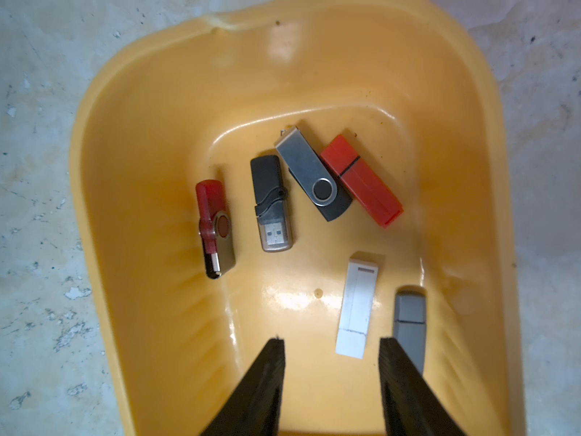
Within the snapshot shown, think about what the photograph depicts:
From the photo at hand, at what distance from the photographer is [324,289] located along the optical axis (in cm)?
15.3

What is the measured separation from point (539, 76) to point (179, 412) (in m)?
0.25

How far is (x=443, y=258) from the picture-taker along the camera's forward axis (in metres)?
0.12

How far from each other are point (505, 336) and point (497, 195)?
1.82 inches

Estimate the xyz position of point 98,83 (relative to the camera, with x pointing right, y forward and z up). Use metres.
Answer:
(-0.071, 0.101, 0.047)

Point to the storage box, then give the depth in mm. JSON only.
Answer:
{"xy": [145, 170], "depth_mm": 130}

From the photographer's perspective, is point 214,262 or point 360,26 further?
point 214,262

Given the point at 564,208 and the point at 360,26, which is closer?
the point at 360,26

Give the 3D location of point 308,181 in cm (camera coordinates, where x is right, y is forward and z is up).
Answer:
(1.1, 13.7, 1.9)

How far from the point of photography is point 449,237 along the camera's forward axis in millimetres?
112

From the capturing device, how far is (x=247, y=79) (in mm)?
115

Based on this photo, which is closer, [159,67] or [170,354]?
[159,67]

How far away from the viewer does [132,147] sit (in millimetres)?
121

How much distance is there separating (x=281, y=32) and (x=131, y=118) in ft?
0.24

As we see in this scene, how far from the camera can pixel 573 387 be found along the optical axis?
0.12 metres

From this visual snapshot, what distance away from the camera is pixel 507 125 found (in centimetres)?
12.0

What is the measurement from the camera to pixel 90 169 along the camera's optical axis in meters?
0.11

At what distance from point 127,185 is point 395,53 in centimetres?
12.9
